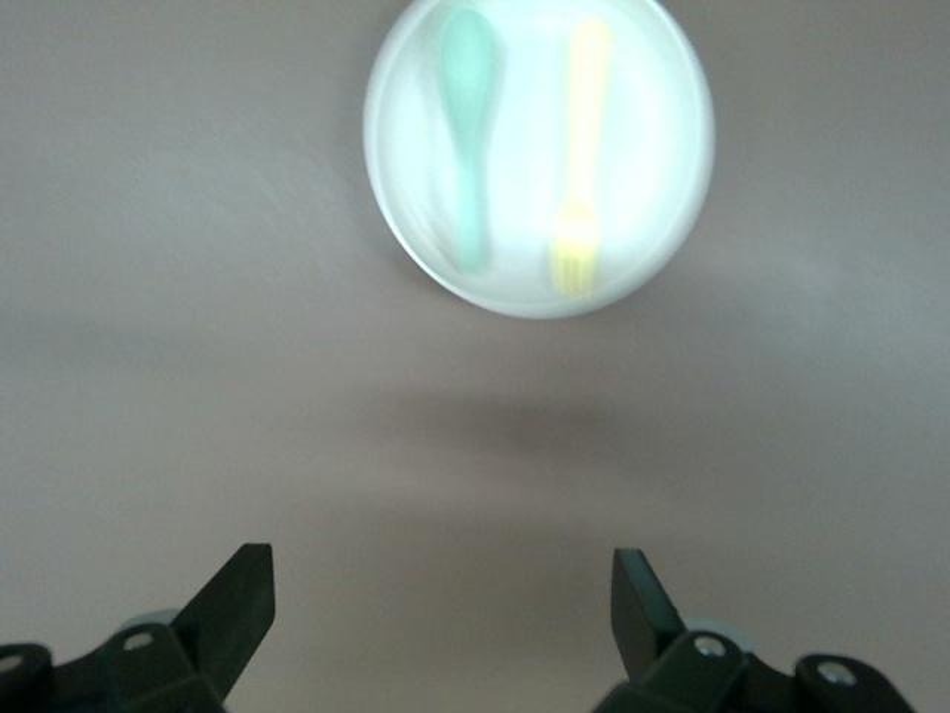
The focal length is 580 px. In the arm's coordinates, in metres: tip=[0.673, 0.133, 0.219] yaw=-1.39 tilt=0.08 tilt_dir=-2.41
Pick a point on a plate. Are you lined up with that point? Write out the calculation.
Plate: at (661, 134)
Where the gripper would land: (451, 407)
Error right in the image ≈ 0.135 m
Error up in the image ≈ 0.169 m
Image right, in the arm's axes = (cos(yaw), sin(yaw)) = (cos(-1.39), sin(-1.39)) = (0.180, -0.984)
Image up, in the arm's axes = (-sin(yaw), cos(yaw)) = (0.984, 0.180)
Move = error right · image right + error up · image up = 0.135 · (0.180, -0.984) + 0.169 · (0.984, 0.180) = (0.191, -0.102) m
New position = tip + move = (0.673, 0.133) + (0.191, -0.102) = (0.864, 0.031) m
Length of the move = √(0.191² + (-0.102)²) = 0.217 m
Lined up (within 0.02 m)? 0.217 ≥ 0.02, so no
